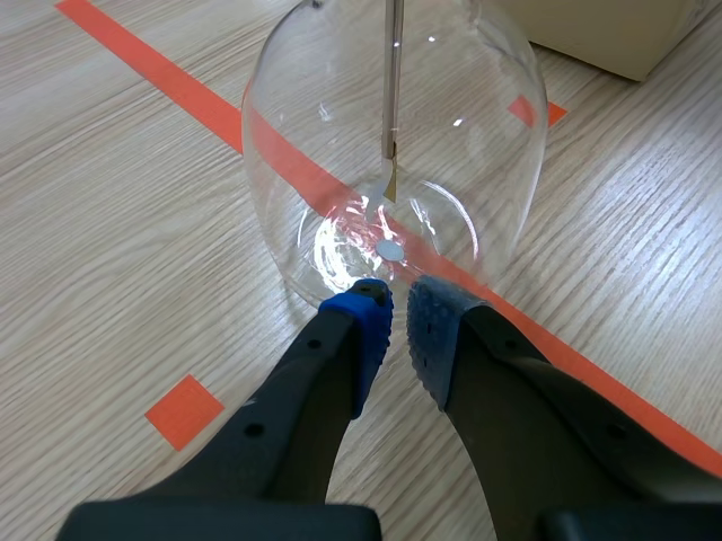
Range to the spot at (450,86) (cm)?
About 23.7 cm.
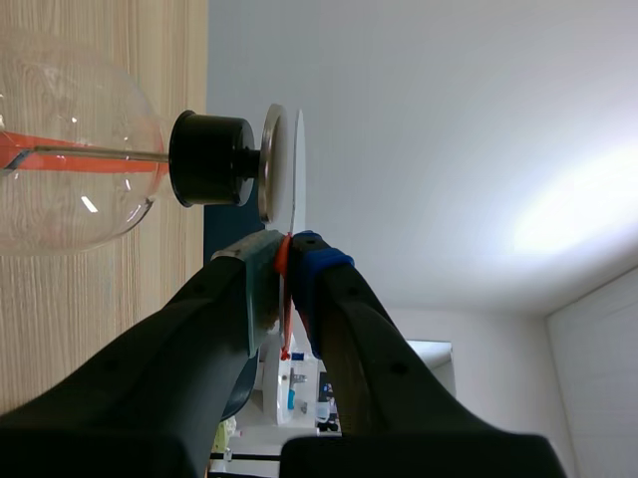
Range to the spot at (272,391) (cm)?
About 231.9 cm.
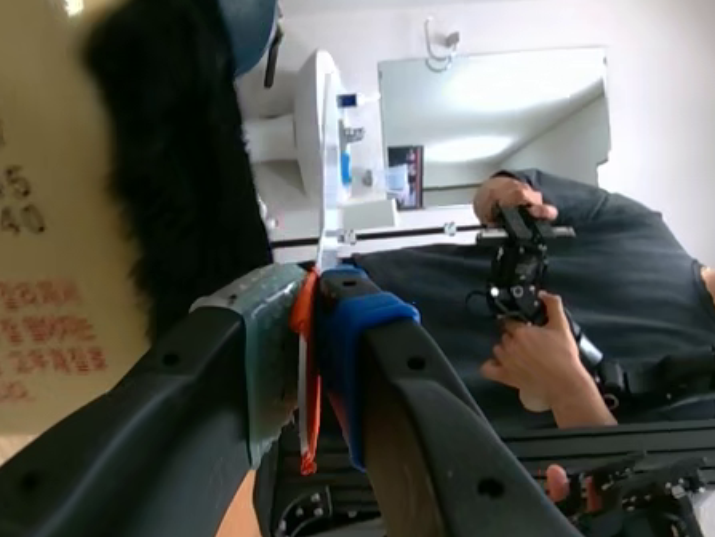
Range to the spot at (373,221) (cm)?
About 232.4 cm.
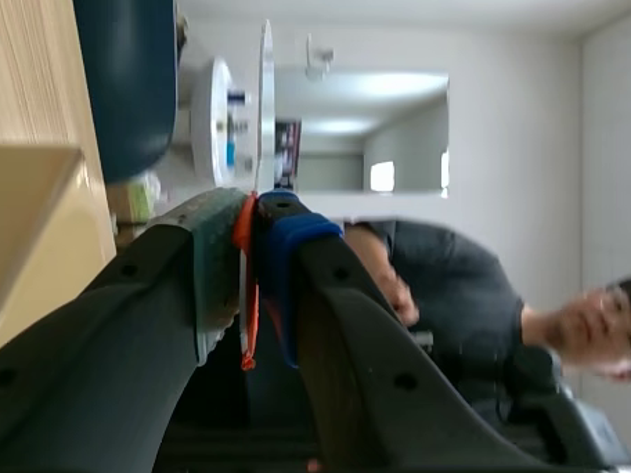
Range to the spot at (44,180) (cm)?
About 18.6 cm.
